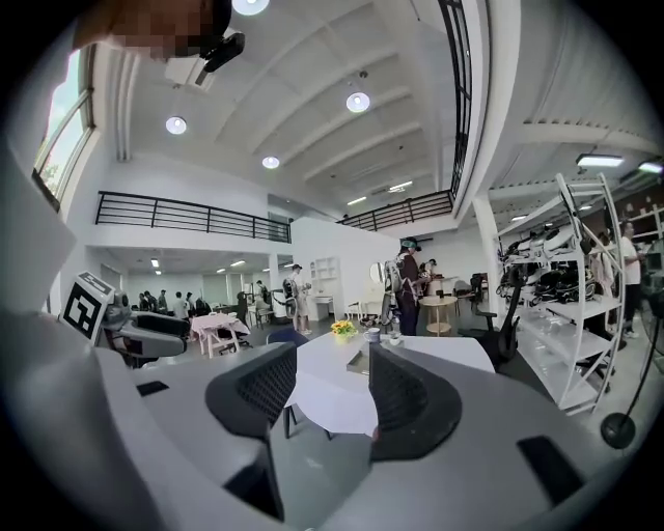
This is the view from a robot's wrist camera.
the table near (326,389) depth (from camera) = 60 centimeters
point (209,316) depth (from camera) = 243 centimeters
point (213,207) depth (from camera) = 384 centimeters
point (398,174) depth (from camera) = 697 centimeters
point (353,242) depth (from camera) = 455 centimeters
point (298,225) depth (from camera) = 575 centimeters
